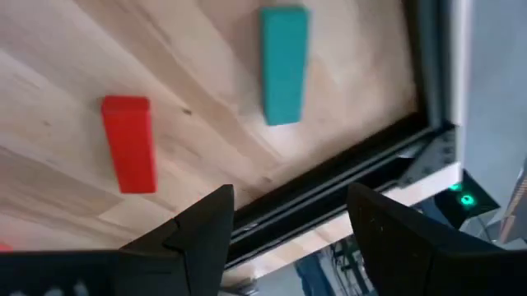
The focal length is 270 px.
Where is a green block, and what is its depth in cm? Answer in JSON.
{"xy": [282, 20], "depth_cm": 13.3}
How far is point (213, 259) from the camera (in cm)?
7.8
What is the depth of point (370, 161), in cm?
23.3
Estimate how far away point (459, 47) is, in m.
0.169
